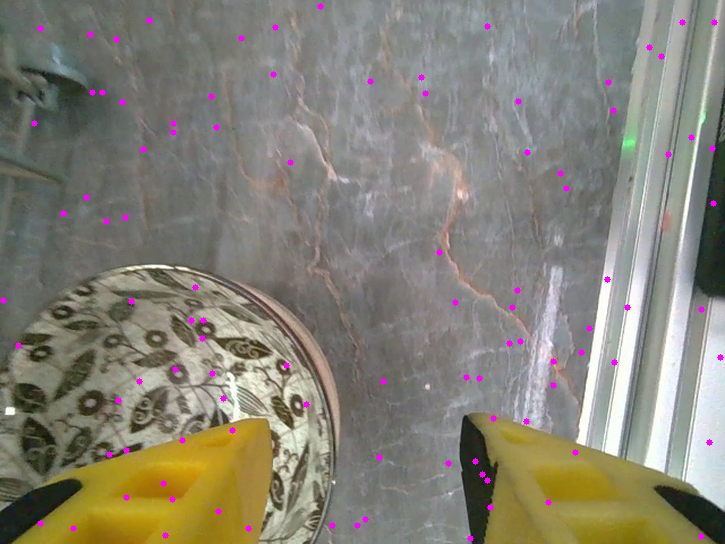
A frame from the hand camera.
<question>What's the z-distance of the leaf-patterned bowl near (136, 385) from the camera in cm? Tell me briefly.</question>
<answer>About 18.3 centimetres from the camera.</answer>
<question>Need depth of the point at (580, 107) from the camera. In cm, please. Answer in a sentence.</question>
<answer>Its depth is about 22.4 centimetres.</answer>
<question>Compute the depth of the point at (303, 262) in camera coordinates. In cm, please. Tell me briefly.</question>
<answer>About 22.4 centimetres.</answer>
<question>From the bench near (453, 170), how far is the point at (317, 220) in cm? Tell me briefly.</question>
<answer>7.3 centimetres or so.</answer>
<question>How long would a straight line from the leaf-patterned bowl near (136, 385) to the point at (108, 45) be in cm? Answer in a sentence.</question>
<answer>The distance is about 17.9 centimetres.</answer>
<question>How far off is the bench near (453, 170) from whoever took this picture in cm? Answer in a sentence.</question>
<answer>I'd say 22.4 centimetres.</answer>
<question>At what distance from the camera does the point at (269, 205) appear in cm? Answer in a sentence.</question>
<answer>That's 22.6 centimetres.</answer>
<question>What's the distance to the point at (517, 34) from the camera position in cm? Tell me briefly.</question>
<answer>22.8 centimetres.</answer>
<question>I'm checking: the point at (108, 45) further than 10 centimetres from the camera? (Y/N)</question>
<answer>Y.</answer>
